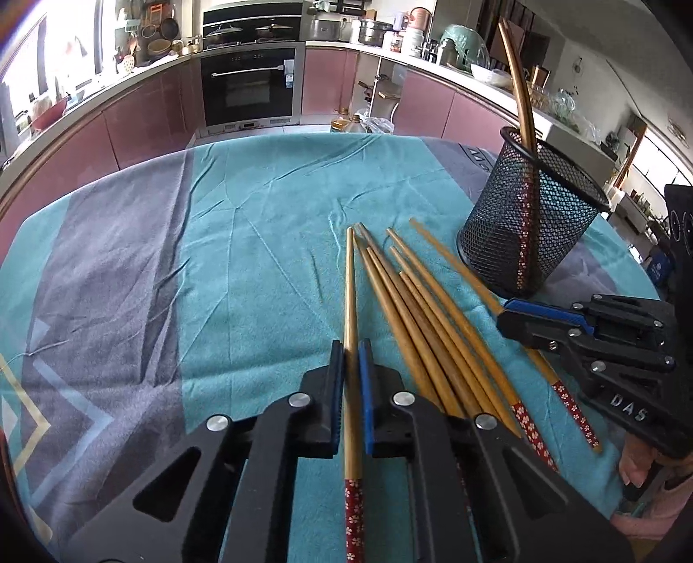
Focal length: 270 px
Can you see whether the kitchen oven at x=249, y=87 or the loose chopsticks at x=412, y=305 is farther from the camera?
kitchen oven
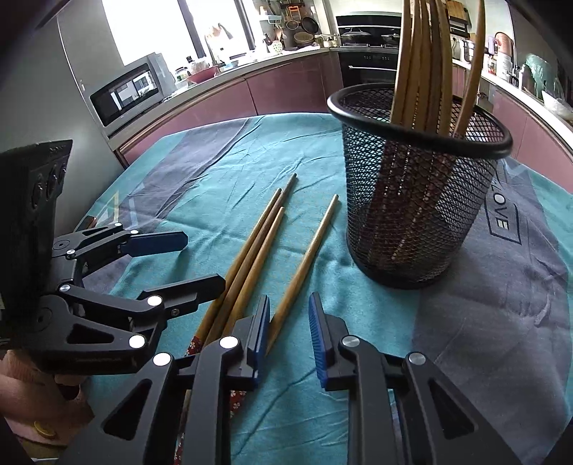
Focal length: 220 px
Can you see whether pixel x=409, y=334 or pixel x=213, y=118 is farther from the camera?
pixel x=213, y=118
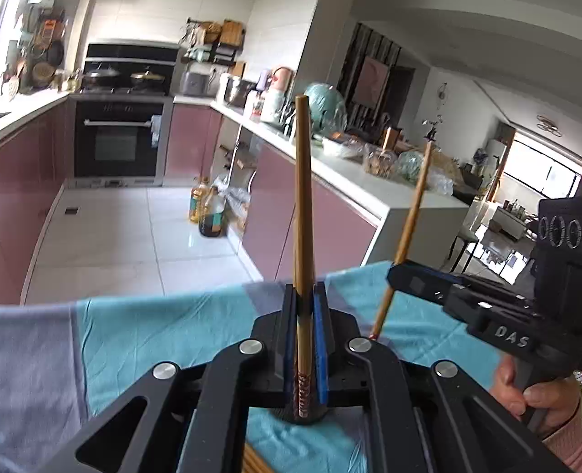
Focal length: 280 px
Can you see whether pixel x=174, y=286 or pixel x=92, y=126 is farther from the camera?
pixel x=92, y=126
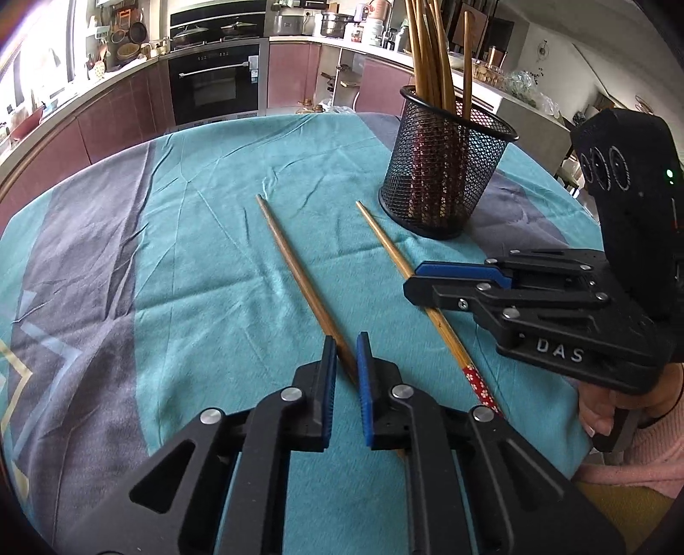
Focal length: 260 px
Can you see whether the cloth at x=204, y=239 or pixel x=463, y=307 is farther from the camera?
cloth at x=204, y=239
